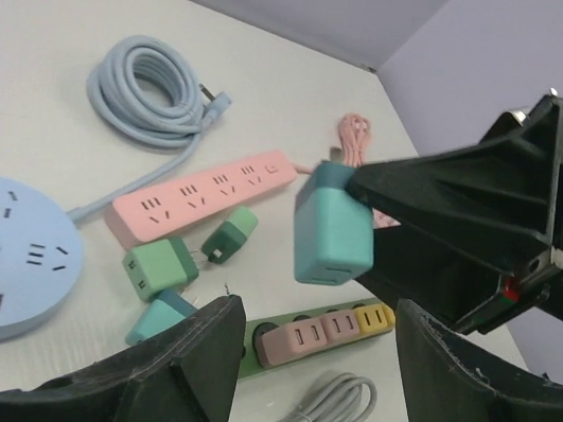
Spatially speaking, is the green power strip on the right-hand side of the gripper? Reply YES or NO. NO
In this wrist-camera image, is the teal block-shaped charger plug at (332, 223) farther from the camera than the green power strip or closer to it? closer
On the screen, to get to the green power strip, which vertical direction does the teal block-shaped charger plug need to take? down
